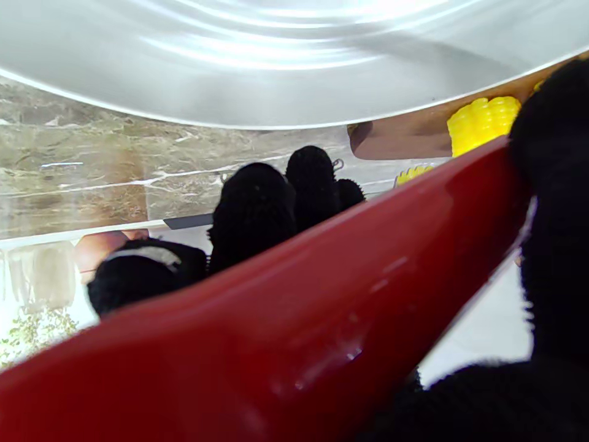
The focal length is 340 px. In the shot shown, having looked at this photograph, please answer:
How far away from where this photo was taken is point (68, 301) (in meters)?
0.502

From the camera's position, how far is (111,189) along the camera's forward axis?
30.9cm

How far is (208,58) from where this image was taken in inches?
5.04

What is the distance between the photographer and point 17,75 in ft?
0.296

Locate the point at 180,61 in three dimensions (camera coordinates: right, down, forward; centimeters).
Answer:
(-4.1, -5.8, 12.3)

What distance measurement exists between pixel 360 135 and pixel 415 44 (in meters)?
0.126

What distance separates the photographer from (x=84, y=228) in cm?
44.2

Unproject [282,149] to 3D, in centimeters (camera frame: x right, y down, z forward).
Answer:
(-1.0, -6.0, 28.1)

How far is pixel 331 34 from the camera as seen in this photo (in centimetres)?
13.9

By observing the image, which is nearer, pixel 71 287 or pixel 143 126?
pixel 143 126

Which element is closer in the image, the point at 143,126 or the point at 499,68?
the point at 499,68

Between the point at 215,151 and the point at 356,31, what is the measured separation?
5.96 inches

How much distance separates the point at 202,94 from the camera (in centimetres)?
13.1

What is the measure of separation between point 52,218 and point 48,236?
0.368 ft

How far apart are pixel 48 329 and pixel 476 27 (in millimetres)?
605

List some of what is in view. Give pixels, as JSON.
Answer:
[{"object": "red tongs handle", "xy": [304, 318]}]

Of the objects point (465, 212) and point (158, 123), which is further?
point (158, 123)

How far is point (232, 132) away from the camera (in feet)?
0.764
